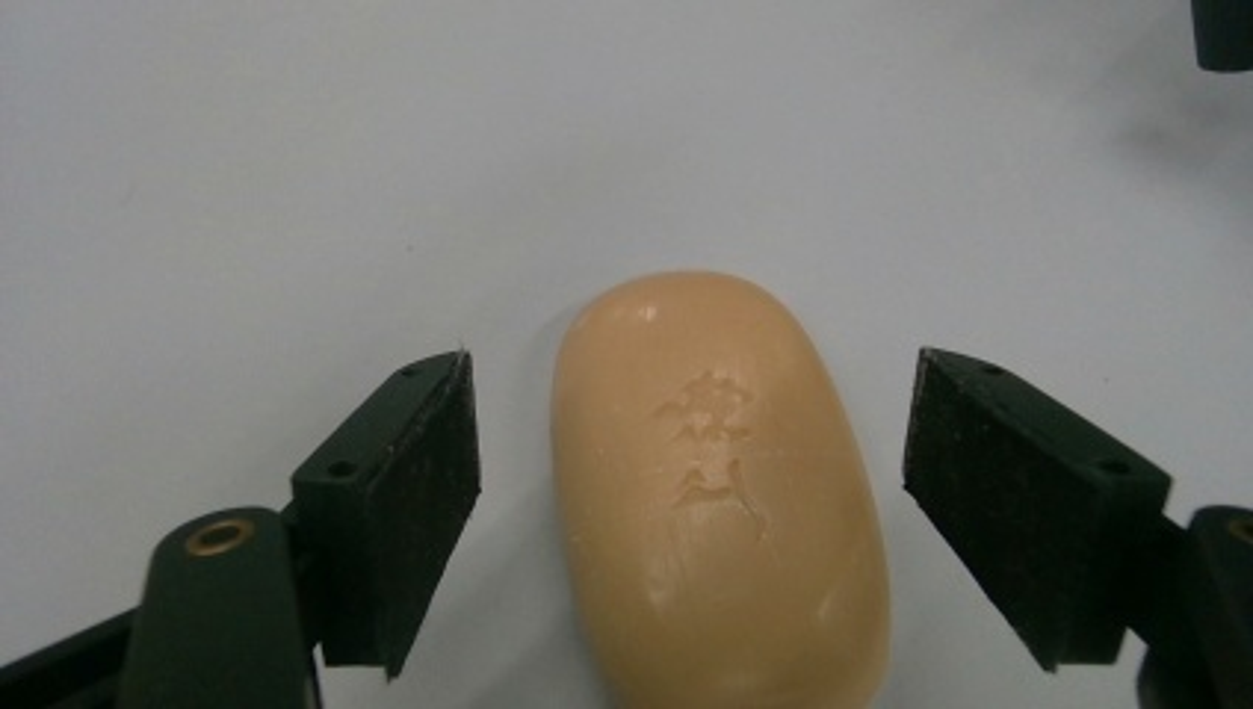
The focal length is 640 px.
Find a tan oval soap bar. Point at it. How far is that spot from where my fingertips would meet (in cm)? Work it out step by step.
Where the fingertips would meet: at (681, 397), depth ≈ 11.4 cm
Tan oval soap bar: at (725, 545), depth ≈ 10.8 cm
Ahead = object depth - fingertip depth = 10.8 - 11.4 = -0.6 cm
Right of the fingertips ≈ 0.7 cm
Down from the fingertips ≈ 2.5 cm
Straight-line distance = √(ahead² + right² + down²) = √((-0.6)² + 0.7² + 2.5²) = 2.7 cm
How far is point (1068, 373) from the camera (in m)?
0.154
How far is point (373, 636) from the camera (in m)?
0.069
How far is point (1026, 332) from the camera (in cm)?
15.9
